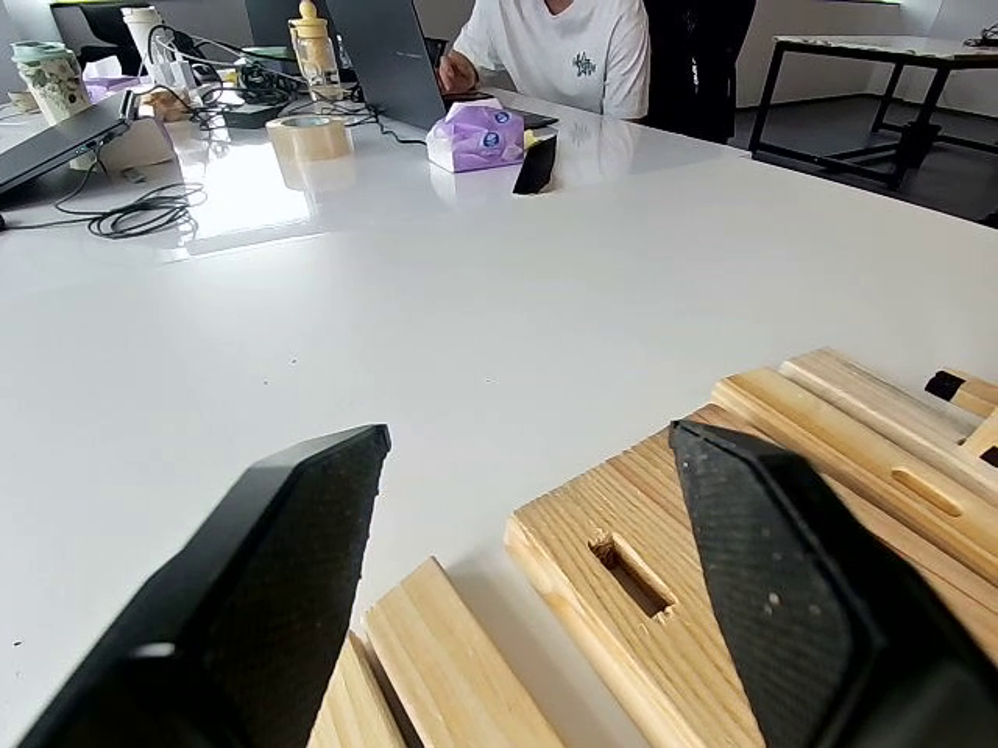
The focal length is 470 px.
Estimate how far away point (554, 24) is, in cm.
100.1
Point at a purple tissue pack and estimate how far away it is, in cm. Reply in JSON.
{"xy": [479, 136], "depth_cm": 65.1}
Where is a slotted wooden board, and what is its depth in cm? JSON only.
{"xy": [666, 666], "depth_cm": 15.8}
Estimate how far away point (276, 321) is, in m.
0.38
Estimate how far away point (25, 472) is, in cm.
25.7
